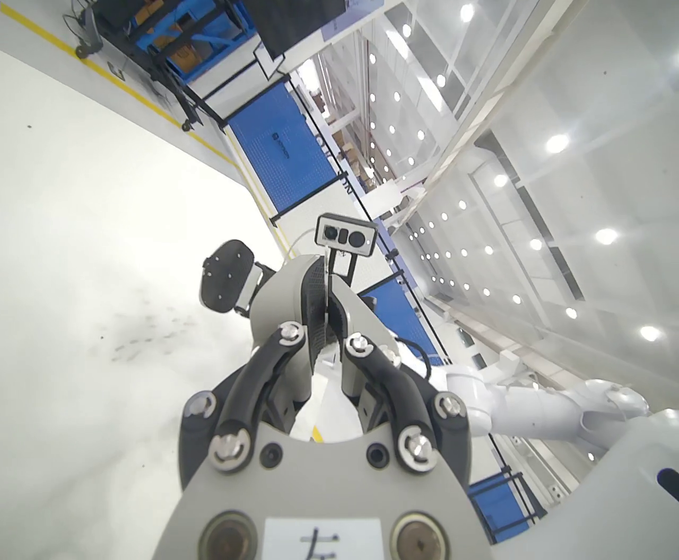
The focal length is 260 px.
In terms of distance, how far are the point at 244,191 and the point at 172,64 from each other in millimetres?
2609

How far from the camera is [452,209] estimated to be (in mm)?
5800

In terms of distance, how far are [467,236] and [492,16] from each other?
12.938 feet

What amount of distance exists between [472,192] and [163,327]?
5834mm

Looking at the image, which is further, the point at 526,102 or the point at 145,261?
the point at 526,102

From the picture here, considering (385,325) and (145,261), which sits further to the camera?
(385,325)

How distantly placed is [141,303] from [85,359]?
7.8 centimetres

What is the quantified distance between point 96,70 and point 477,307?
25.755ft

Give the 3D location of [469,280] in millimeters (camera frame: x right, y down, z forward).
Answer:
(3676, -9, 6595)

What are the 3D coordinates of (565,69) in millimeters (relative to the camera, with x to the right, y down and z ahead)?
(2570, -2314, 2451)

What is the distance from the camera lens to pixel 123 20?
1380mm

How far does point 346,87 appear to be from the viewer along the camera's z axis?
235.35 inches

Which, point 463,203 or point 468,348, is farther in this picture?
point 468,348

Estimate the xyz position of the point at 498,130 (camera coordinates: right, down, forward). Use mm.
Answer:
(2546, -2265, 3664)

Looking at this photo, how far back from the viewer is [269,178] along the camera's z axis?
130.52 inches

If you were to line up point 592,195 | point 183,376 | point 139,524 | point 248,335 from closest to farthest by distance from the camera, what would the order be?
point 139,524
point 183,376
point 248,335
point 592,195

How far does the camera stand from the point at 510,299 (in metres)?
5.52

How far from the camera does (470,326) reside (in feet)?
19.95

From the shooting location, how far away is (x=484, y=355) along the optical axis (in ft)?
19.80

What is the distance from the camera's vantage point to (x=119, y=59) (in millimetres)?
1666

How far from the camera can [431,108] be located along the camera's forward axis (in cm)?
447.6

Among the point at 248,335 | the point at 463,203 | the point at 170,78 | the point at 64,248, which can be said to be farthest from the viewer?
the point at 463,203

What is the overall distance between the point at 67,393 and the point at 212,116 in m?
3.77
